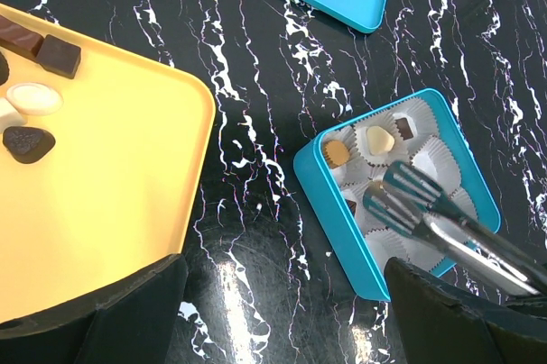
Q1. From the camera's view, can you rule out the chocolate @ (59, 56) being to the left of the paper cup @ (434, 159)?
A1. no

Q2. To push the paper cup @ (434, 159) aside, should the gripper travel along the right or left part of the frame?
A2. right

